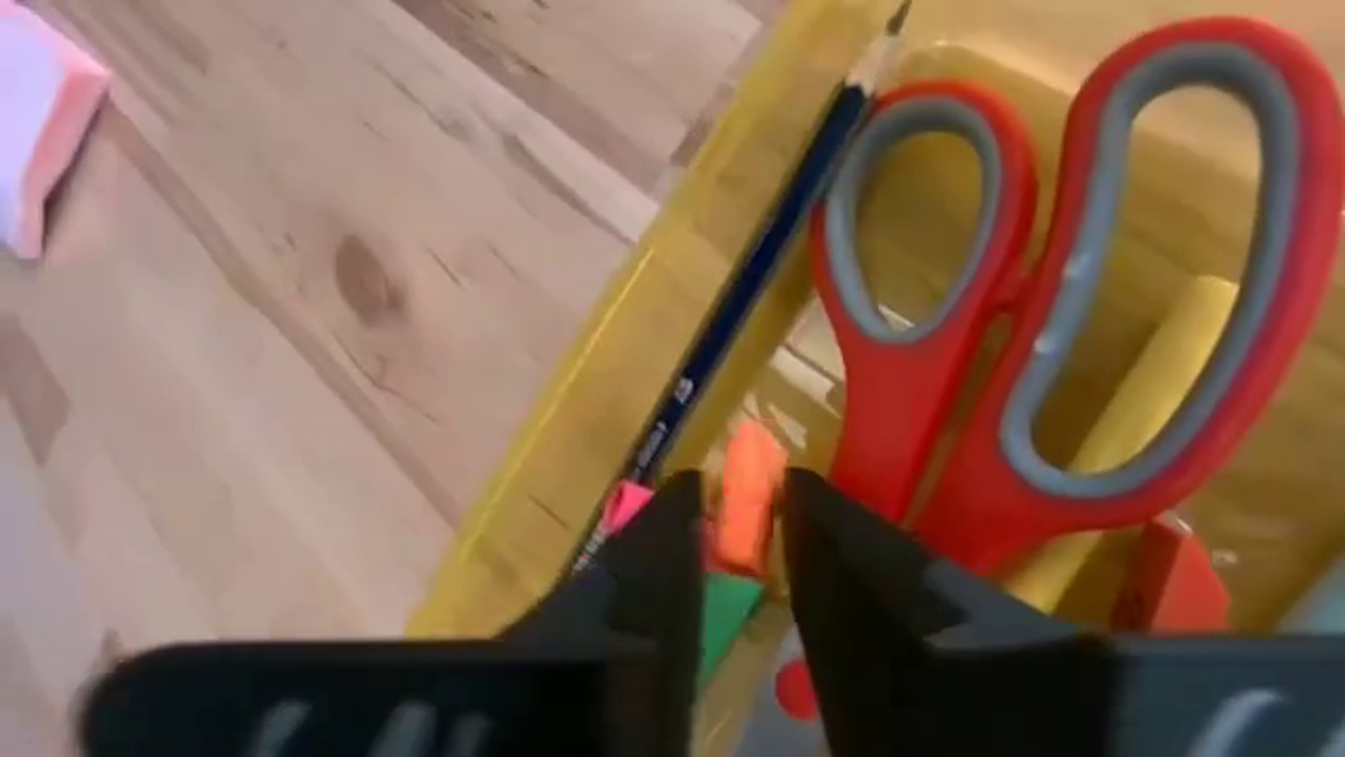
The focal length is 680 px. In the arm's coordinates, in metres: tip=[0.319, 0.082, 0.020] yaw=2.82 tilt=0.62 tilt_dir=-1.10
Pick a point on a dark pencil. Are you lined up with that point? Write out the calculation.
Dark pencil: at (740, 274)
Going straight down, the gripper lands at: (752, 494)
Error right in the image ~ -0.012 m
Error up in the image ~ 0.041 m
Image right, in the arm's axes = (cos(yaw), sin(yaw)) = (cos(2.82), sin(2.82)) = (-0.949, 0.316)
Image up, in the arm's axes = (-sin(yaw), cos(yaw)) = (-0.316, -0.949)
Move = error right * image right + error up * image up = -0.012 * (-0.949, 0.316) + 0.041 * (-0.316, -0.949) = (-0.002, -0.043) m
New position = tip + move = (0.319, 0.082) + (-0.002, -0.043) = (0.317, 0.039) m
Length of the move = sqrt((-0.002)**2 + (-0.043)**2) = 0.043 m
Lined up (within 0.02 m)? 0.043 >= 0.02, so no
